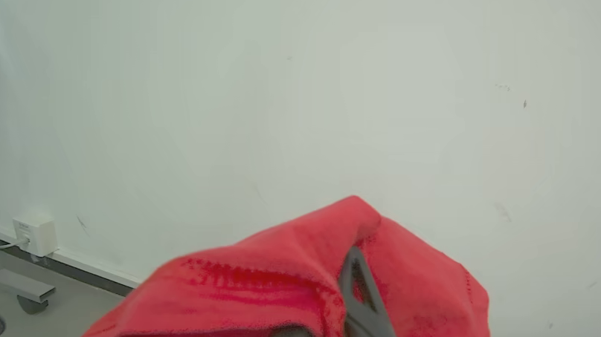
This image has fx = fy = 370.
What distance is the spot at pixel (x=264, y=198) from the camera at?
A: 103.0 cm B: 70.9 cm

B

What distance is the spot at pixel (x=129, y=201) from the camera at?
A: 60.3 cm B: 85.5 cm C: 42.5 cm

B

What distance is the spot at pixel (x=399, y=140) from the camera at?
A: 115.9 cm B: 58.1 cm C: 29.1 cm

B

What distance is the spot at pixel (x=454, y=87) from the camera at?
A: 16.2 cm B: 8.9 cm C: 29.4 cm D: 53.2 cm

D

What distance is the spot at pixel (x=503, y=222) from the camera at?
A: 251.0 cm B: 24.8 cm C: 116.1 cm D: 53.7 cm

D

